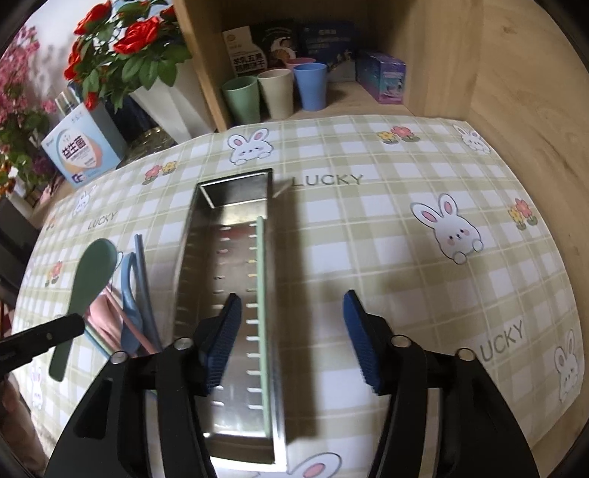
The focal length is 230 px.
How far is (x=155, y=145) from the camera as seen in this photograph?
0.504 m

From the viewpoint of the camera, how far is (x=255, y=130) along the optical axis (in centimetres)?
38.6

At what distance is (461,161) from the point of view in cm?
29.1

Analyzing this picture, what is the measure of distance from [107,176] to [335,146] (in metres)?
0.542

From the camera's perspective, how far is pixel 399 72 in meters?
0.383

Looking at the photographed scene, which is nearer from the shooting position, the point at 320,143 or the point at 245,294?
the point at 245,294

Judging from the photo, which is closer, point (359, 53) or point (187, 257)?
point (187, 257)

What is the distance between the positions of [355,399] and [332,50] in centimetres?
73.3

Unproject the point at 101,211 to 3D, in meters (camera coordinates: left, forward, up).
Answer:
(0.391, 0.344, 0.059)

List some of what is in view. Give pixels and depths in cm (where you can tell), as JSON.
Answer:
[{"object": "blue box", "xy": [85, 151]}, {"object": "green spoon", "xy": [92, 271]}, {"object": "tray", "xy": [234, 196], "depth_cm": 27.8}, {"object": "white flower pot", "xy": [170, 103], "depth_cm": 33.9}, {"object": "blue spoon", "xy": [130, 294], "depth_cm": 21.2}, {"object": "wooden wall", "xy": [518, 88]}]

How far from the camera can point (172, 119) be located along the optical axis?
375mm

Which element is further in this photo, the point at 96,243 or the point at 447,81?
the point at 447,81

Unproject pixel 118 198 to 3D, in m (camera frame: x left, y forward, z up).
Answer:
(0.347, 0.354, 0.082)

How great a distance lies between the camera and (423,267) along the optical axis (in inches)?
8.13

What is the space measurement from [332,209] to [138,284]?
0.254 m

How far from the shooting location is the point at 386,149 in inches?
12.53

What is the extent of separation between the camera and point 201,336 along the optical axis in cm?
8.2

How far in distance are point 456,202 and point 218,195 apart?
307mm
